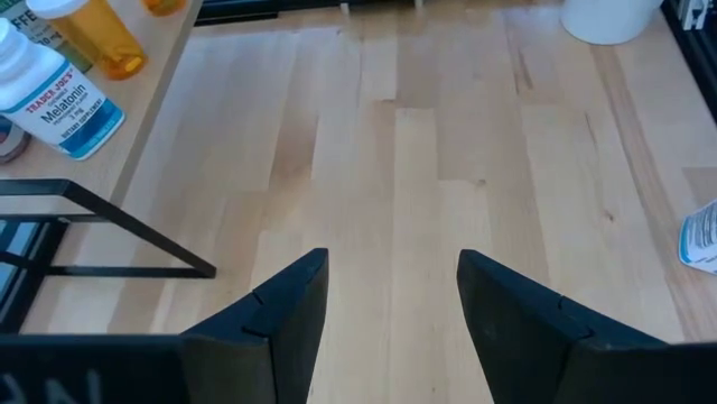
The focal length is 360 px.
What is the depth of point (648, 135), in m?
0.37
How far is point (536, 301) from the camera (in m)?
0.07
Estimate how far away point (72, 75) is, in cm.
23.0
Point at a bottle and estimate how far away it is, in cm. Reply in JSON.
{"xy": [53, 102], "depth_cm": 22.4}
